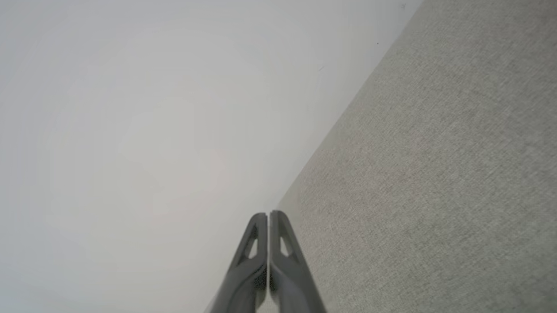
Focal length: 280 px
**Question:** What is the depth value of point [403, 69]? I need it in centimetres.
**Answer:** That's 28.6 centimetres.

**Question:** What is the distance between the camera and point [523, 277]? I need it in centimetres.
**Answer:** Roughly 13.2 centimetres from the viewpoint.

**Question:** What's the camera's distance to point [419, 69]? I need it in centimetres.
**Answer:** Point [419, 69] sits about 26.3 centimetres away.

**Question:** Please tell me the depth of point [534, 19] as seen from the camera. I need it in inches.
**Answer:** Roughly 7.0 inches.

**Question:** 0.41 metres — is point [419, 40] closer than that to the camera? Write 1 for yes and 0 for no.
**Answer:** 1

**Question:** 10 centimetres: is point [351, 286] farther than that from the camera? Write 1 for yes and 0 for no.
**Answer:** 1

